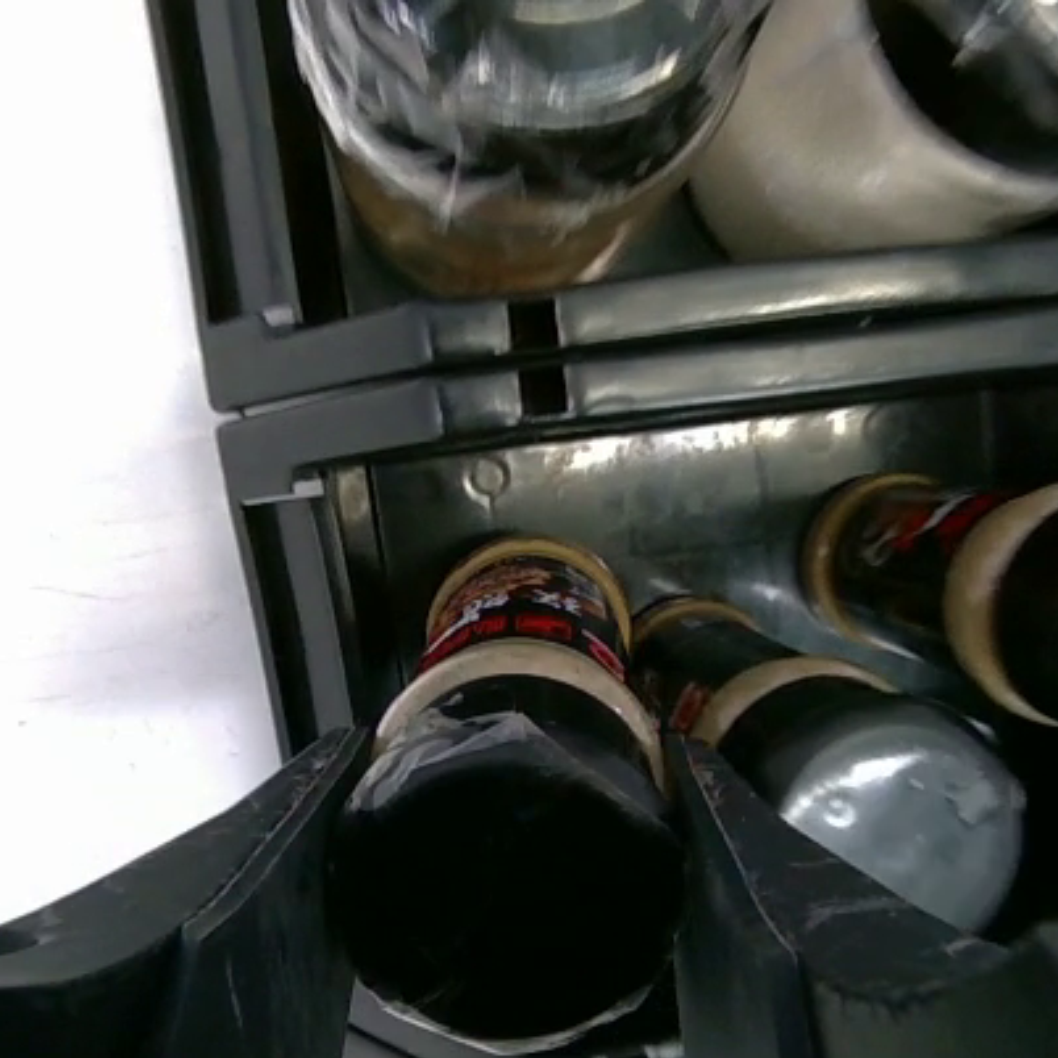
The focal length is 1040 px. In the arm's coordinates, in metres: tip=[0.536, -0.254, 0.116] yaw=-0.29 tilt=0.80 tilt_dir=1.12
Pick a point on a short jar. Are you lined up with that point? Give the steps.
Short jar: at (503, 869)
Spot straight below the gripper: (519, 757)
Gap right in the image ≈ -0.006 m
Gap up in the image ≈ -0.003 m
Image right, in the arm's axes = (cos(yaw), sin(yaw)) = (cos(-0.29), sin(-0.29)) = (0.958, -0.286)
Image up, in the arm's axes = (-sin(yaw), cos(yaw)) = (0.286, 0.958)
Move = gap right × image right + gap up × image up = -0.006 × (0.958, -0.286) + (-0.003) × (0.286, 0.958) = (-0.007, -0.001) m
Goal = tip + move = (0.536, -0.254) + (-0.007, -0.001) = (0.529, -0.255) m
Length of the move = √((-0.007)² + (-0.001)²) = 0.007 m
Lined up (within 0.02 m)? 0.007 < 0.02, so yes
